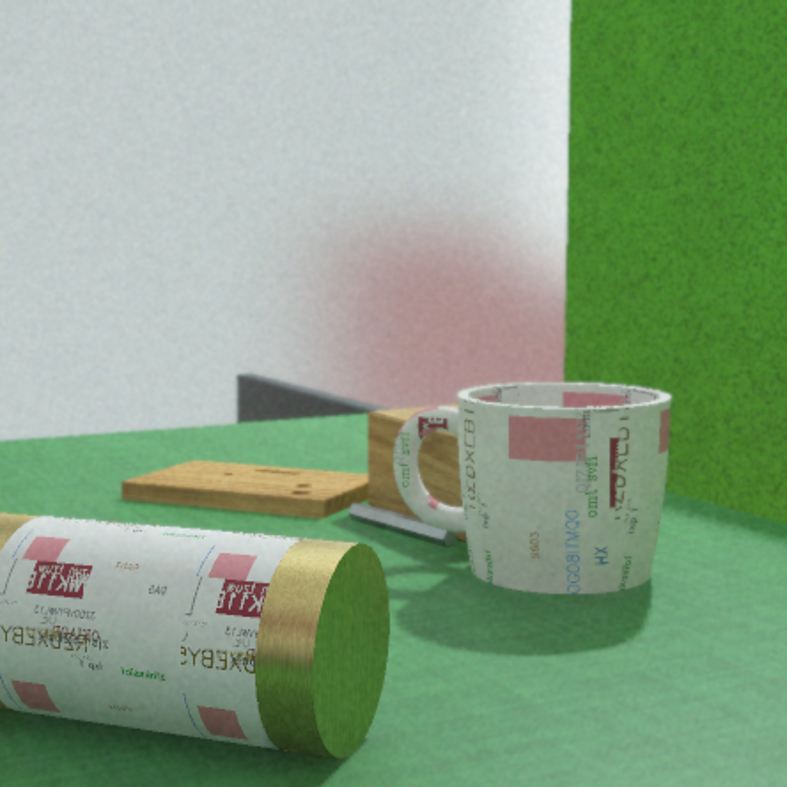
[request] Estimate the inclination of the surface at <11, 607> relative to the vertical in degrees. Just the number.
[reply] 21
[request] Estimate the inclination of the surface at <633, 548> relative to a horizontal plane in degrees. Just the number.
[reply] 82
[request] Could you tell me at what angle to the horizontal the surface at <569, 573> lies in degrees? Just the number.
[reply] 81
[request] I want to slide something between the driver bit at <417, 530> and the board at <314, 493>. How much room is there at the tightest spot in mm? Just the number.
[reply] 12
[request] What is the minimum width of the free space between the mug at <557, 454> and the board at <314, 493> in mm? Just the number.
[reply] 80
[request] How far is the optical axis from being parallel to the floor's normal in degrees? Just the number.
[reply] 83
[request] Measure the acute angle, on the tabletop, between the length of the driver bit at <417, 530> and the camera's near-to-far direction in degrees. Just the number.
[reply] 37
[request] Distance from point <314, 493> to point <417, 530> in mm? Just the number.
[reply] 76
